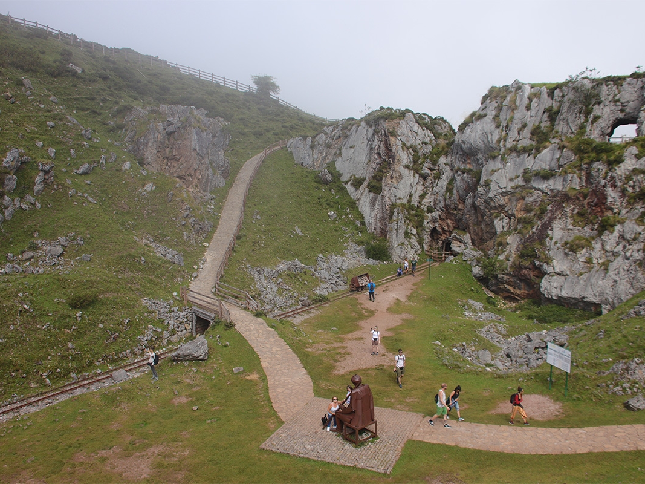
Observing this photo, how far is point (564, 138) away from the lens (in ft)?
101

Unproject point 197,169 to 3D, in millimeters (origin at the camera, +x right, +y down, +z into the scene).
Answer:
(-14469, -8362, 40454)

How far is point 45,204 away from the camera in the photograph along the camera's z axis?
27004 millimetres

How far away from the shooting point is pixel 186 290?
25143 mm

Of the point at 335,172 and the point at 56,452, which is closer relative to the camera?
the point at 56,452

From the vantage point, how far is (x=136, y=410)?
14.4 metres

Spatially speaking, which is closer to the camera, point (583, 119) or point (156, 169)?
point (583, 119)

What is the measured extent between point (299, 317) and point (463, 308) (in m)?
14.2

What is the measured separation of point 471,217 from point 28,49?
56269 millimetres

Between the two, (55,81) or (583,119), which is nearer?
(583,119)

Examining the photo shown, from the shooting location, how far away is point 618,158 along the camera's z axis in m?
26.6

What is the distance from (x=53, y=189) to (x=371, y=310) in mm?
27427

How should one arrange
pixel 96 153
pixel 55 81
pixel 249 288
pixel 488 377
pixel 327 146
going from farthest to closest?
pixel 327 146
pixel 55 81
pixel 96 153
pixel 249 288
pixel 488 377

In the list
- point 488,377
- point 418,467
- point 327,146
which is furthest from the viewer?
point 327,146

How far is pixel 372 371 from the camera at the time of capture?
705 inches

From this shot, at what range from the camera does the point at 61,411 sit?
1445 centimetres

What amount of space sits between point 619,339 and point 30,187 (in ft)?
127

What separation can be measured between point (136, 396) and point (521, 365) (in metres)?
19.6

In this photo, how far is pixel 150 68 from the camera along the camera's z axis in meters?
75.7

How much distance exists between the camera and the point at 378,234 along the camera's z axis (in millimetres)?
42685

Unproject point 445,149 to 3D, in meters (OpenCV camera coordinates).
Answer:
(15.49, -11.71, 43.82)

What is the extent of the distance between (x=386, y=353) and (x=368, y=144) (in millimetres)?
33722

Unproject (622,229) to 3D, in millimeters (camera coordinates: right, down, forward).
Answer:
(21395, -885, 24606)
